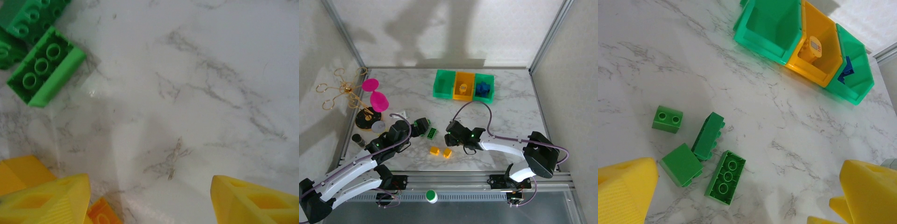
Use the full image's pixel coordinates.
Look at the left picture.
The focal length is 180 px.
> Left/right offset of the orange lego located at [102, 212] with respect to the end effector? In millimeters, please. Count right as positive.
-38
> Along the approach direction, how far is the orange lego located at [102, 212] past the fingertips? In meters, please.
0.029
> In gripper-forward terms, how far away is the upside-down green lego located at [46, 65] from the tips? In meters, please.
0.091
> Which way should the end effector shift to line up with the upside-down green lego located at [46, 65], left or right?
left
